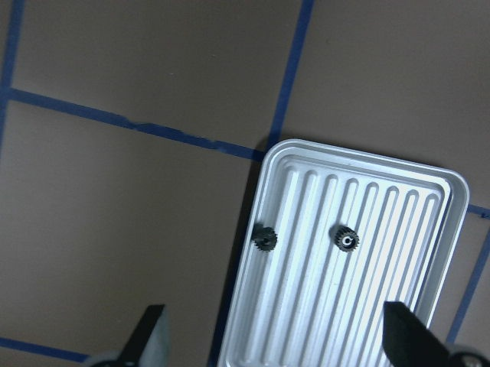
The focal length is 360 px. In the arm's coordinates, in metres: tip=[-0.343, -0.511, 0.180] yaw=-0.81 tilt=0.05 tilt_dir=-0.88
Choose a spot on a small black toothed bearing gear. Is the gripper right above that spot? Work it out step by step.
Small black toothed bearing gear: at (346, 237)
Where the gripper would land: (249, 224)
Gap right in the image ≈ 0.092 m
Gap up in the image ≈ -0.016 m
Image right, in the arm's axes = (cos(yaw), sin(yaw)) = (cos(-0.81), sin(-0.81)) = (0.689, -0.724)
Image up, in the arm's axes = (-sin(yaw), cos(yaw)) = (0.724, 0.689)
Move = gap right × image right + gap up × image up = 0.092 × (0.689, -0.724) + (-0.016) × (0.724, 0.689) = (0.052, -0.078) m
Goal = tip + move = (-0.343, -0.511) + (0.052, -0.078) = (-0.291, -0.589) m
Distance to move = √(0.052² + (-0.078)²) = 0.094 m
Lined up (within 0.02 m)? 0.094 ≥ 0.02, so no
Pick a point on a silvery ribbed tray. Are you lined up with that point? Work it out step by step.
Silvery ribbed tray: at (307, 307)
Where the gripper would land: (249, 224)
Gap right in the image ≈ 0.057 m
Gap up in the image ≈ -0.091 m
Image right, in the arm's axes = (cos(yaw), sin(yaw)) = (cos(-0.81), sin(-0.81)) = (0.689, -0.724)
Image up, in the arm's axes = (-sin(yaw), cos(yaw)) = (0.724, 0.689)
Move = gap right × image right + gap up × image up = 0.057 × (0.689, -0.724) + (-0.091) × (0.724, 0.689) = (-0.027, -0.104) m
Goal = tip + move = (-0.343, -0.511) + (-0.027, -0.104) = (-0.370, -0.615) m
Distance to move = √((-0.027)² + (-0.104)²) = 0.107 m
Lined up (within 0.02 m)? 0.107 ≥ 0.02, so no
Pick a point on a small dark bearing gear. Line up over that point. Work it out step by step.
Small dark bearing gear: at (264, 236)
Where the gripper would land: (249, 224)
Gap right in the image ≈ 0.014 m
Gap up in the image ≈ -0.012 m
Image right, in the arm's axes = (cos(yaw), sin(yaw)) = (cos(-0.81), sin(-0.81)) = (0.689, -0.724)
Image up, in the arm's axes = (-sin(yaw), cos(yaw)) = (0.724, 0.689)
Move = gap right × image right + gap up × image up = 0.014 × (0.689, -0.724) + (-0.012) × (0.724, 0.689) = (0.001, -0.018) m
Goal = tip + move = (-0.343, -0.511) + (0.001, -0.018) = (-0.342, -0.529) m
Distance to move = √(0.001² + (-0.018)²) = 0.018 m
Lined up before the move (within 0.02 m)? 0.018 < 0.02, so yes
